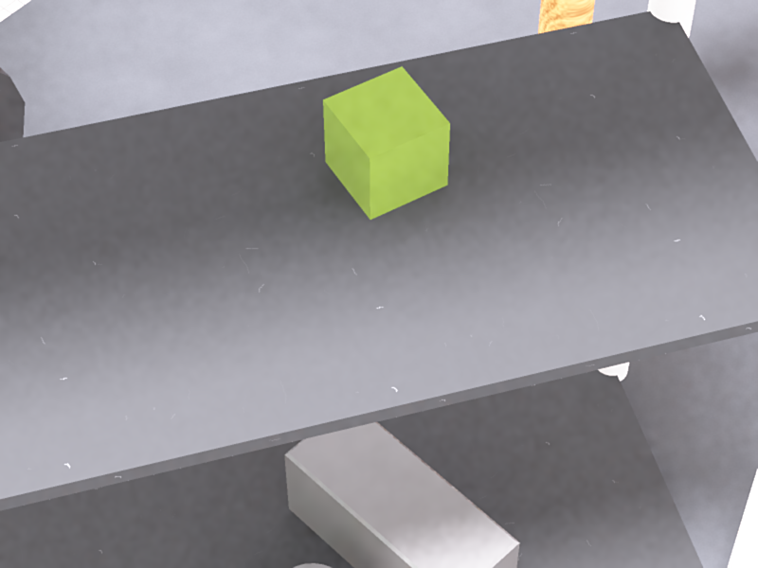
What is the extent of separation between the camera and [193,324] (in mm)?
605

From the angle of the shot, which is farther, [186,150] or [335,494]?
[335,494]

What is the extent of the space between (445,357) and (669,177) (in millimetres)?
115

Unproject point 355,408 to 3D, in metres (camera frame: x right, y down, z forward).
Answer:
(-0.008, 0.041, 0.583)

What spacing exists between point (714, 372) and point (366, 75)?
11.86 inches

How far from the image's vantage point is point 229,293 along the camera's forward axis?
613 mm

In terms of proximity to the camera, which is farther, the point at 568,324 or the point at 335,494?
the point at 335,494

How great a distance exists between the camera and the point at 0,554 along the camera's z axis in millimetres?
821

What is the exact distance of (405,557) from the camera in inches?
30.07

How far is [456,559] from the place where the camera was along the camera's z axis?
763 millimetres

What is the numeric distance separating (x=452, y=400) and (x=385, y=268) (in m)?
0.06

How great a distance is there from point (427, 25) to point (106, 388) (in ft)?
1.67

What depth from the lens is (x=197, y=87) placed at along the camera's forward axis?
1.01 m

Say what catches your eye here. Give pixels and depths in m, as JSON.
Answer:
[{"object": "cube", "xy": [387, 142], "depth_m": 0.612}]

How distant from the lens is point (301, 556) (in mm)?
820

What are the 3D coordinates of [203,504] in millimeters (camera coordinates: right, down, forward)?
(-82, 103, 837)

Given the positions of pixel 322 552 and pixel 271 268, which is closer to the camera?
pixel 271 268

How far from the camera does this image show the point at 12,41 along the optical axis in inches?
40.91
